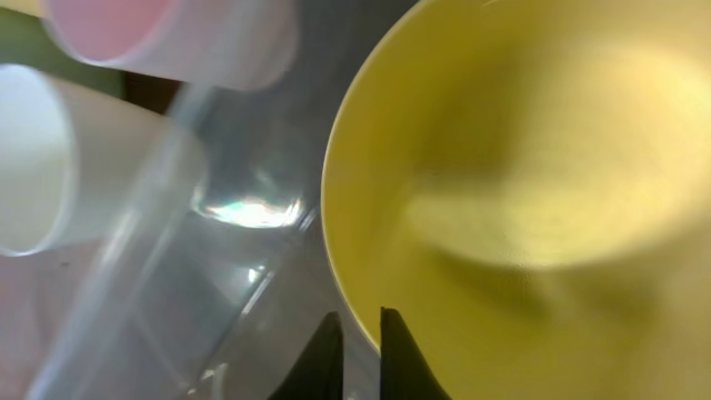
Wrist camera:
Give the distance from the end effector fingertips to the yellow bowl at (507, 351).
roughly 2.3 inches

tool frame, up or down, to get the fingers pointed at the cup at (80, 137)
up

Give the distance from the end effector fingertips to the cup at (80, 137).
roughly 5.1 inches

